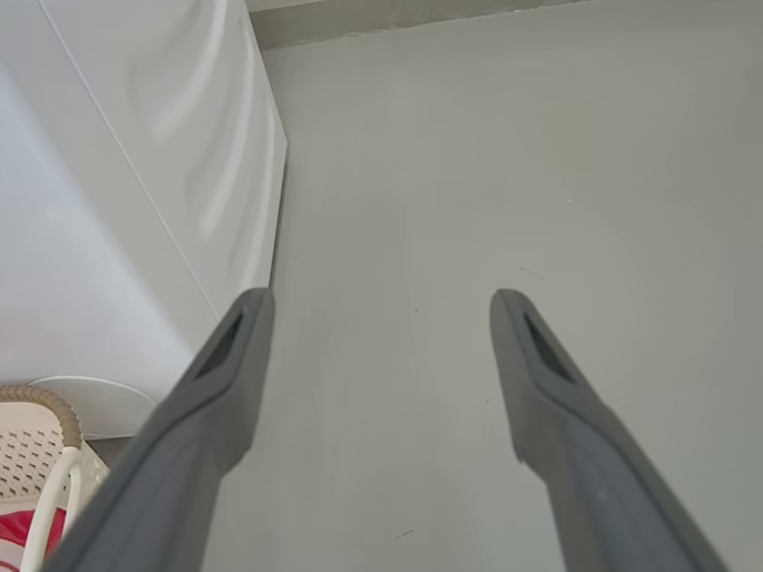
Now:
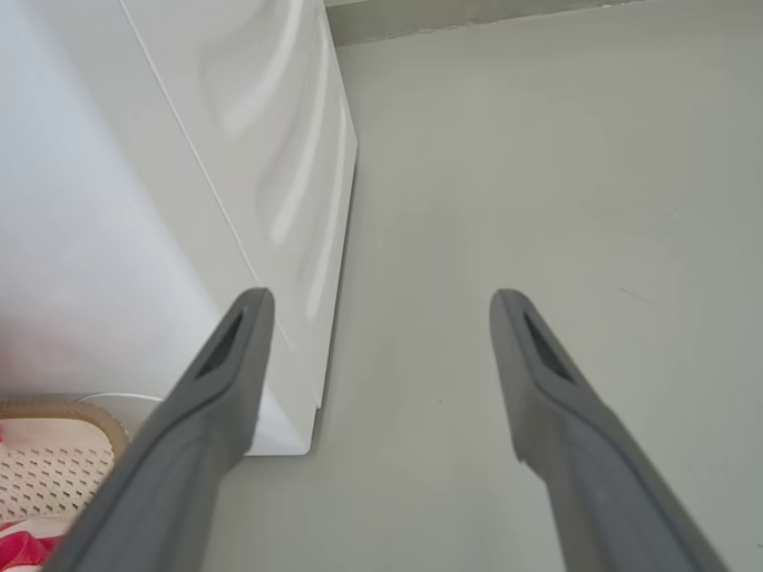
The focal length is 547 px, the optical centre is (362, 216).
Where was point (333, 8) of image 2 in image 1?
[258, 13]
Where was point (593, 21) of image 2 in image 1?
[505, 24]
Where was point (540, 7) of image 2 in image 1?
[458, 11]
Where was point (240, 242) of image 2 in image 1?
[170, 233]
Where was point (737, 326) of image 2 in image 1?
[616, 293]
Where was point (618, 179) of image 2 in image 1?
[522, 169]
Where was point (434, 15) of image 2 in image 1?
[361, 18]
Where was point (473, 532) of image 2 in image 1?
[391, 481]
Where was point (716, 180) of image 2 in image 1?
[605, 168]
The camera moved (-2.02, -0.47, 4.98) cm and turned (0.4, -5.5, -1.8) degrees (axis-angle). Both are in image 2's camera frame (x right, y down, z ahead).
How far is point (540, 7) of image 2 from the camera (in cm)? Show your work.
Match in image 1: (458, 11)
Lens distortion: small
With the camera's turn undone = (458, 11) rotated by (-0.4, 5.5, 1.8) degrees = (519, 15)
Disparity in x = 519 - 540 = -21 px
Pixels from centre = 519 - 362 = 157 px
Depth = (focal length * move right - pixels from centre * move ahead) / disparity = (547 * (-2.02) - 157 * 4.98) / (-21) = (-1104.94 - 781.86) / (-21) = -1886.8 / (-21) = 89.8 cm
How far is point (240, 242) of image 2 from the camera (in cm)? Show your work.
Match in image 1: (170, 233)
Lens distortion: small
With the camera's turn undone = (170, 233) rotated by (-0.4, 5.5, 1.8) degrees = (227, 231)
Disparity in x = 227 - 240 = -13 px
Pixels from centre = 227 - 362 = -135 px
Depth = (focal length * move right - pixels from centre * move ahead) / disparity = (547 * (-2.02) - (-135) * 4.98) / (-13) = (-1104.94 - (-672.3)) / (-13) = -432.64 / (-13) = 33.3 cm
